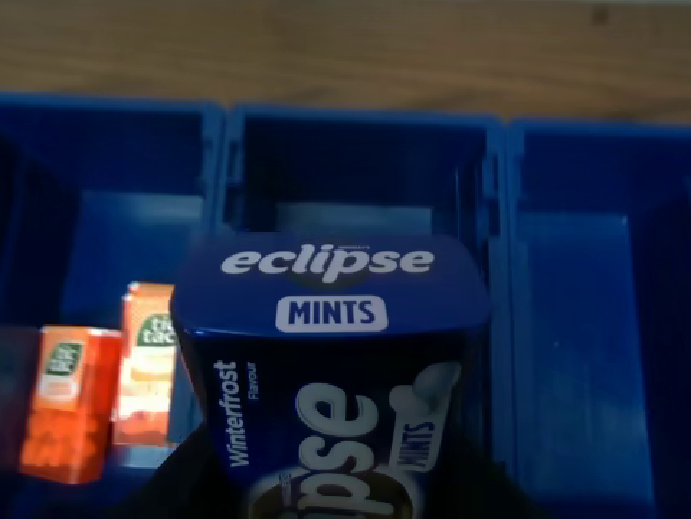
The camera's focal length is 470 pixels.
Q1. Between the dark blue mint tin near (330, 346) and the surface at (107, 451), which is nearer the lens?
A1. The dark blue mint tin near (330, 346)

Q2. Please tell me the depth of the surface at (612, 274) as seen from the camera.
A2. 23.7 centimeters

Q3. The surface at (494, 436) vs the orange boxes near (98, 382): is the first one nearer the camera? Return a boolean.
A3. True

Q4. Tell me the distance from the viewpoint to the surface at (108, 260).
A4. 23.1 centimeters

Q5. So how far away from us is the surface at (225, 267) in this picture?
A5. 6.2 centimeters

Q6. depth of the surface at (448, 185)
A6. 21.2 centimeters

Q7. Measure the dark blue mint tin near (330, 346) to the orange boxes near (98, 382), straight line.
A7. 18.0 centimeters

